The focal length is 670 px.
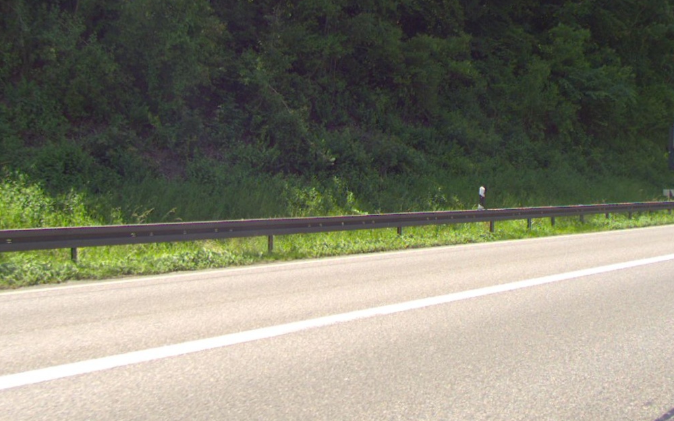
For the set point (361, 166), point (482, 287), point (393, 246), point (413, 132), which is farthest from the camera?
point (413, 132)

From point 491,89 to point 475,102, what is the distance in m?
2.53

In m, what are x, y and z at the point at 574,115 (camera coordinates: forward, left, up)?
(36.57, -12.34, 4.88)

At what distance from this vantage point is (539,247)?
15.5 meters

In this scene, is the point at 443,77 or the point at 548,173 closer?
the point at 548,173

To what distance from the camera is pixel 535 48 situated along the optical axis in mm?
43015

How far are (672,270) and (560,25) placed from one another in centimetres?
3069

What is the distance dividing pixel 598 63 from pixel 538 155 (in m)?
16.5

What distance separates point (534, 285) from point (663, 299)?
5.20 ft

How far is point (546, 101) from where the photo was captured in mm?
34917

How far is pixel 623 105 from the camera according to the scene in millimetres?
44846

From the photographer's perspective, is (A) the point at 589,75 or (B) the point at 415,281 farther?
(A) the point at 589,75

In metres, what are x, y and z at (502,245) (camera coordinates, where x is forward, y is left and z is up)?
(15.65, -3.69, -0.75)

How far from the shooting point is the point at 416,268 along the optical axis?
11344mm

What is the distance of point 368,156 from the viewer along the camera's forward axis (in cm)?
2218

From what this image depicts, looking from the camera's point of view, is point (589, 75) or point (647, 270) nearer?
point (647, 270)

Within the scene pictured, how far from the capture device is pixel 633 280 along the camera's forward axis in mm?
10617

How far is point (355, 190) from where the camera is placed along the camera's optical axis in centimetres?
2015

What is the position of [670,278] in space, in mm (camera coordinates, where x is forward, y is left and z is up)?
(10884, -5013, -977)

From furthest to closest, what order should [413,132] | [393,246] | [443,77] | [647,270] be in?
[443,77] > [413,132] > [393,246] > [647,270]

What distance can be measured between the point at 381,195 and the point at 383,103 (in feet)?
30.3

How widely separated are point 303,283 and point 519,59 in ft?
114

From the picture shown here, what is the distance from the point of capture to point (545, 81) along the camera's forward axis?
127ft
